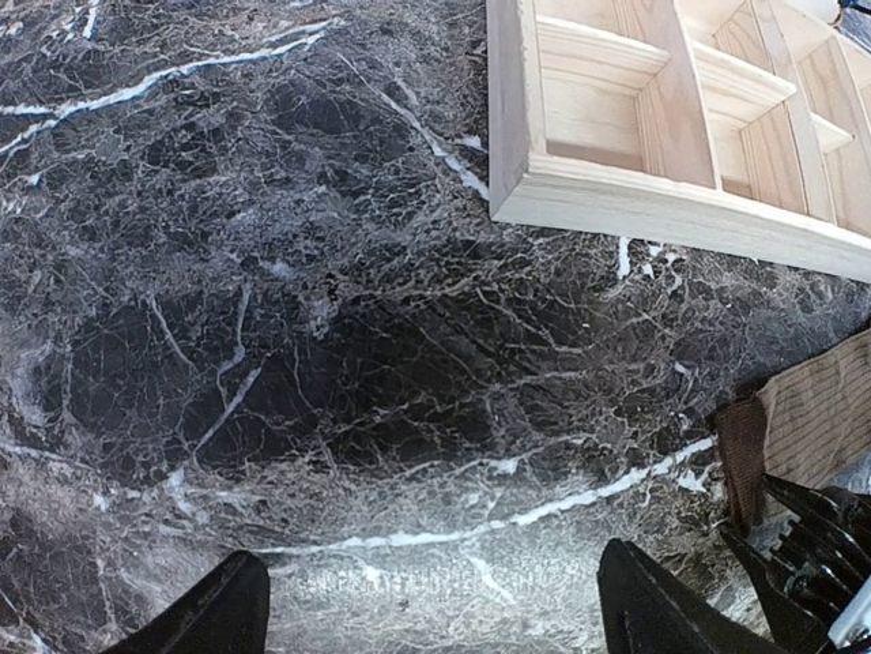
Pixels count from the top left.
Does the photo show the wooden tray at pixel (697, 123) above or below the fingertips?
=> In the photo, the wooden tray at pixel (697, 123) is above the fingertips.
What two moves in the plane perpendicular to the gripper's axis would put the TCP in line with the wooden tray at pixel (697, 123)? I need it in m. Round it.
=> Go 0.11 m right and 0.10 m up.
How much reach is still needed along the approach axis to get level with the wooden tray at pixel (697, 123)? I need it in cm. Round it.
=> Still 11 cm.
